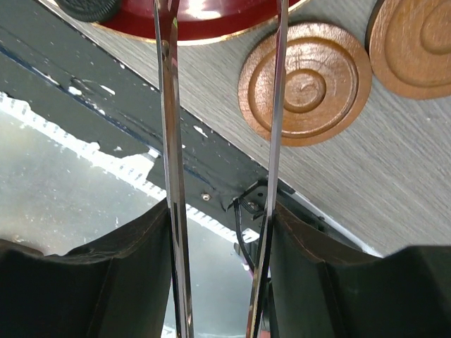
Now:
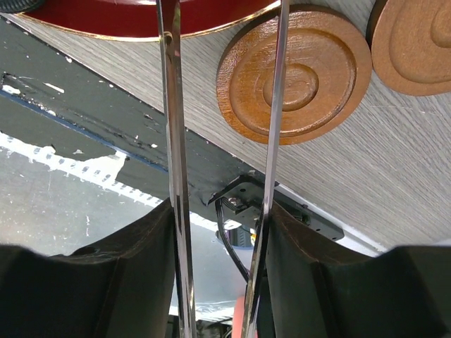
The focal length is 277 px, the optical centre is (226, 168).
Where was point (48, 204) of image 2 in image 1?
[85, 202]
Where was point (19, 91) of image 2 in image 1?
[80, 92]
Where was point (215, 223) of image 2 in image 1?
[234, 233]
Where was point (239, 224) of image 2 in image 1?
[258, 236]
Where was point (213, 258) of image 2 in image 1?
[230, 276]
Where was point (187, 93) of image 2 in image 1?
[212, 95]
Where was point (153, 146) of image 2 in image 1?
[182, 146]
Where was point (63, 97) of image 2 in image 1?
[113, 98]
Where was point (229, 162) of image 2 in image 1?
[248, 165]
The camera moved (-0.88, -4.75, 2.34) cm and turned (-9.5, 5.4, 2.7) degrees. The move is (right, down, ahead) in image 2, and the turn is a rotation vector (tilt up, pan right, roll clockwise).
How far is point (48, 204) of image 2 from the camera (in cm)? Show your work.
In image 1: (85, 202)
Lens distortion: small
With the camera's turn undone = (85, 202) rotated by (9.5, -5.4, -2.7) degrees = (53, 164)
Shift in y = 164 − 204 = -40 px
Pixels from centre = 164 − 168 = -4 px
Depth = (focal length × move down − pixels from centre × move ahead) / shift = (277 × (-4.75) − (-4) × 2.34) / (-40) = (-1315.75 − (-9.36)) / (-40) = -1306.39 / (-40) = 32.7 cm
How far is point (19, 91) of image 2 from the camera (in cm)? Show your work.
In image 1: (80, 92)
Lens distortion: small
With the camera's turn undone = (80, 92) rotated by (9.5, -5.4, -2.7) degrees = (29, 42)
Shift in y = 42 − 91 = -49 px
Pixels from centre = 42 − 168 = -126 px
Depth = (focal length × move down − pixels from centre × move ahead) / shift = (277 × (-4.75) − (-126) × 2.34) / (-49) = (-1315.75 − (-294.84)) / (-49) = -1020.91 / (-49) = 20.8 cm
